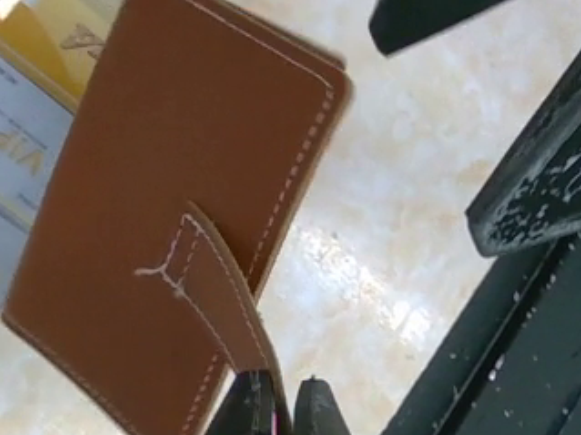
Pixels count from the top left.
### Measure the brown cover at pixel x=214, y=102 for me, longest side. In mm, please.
101 millimetres

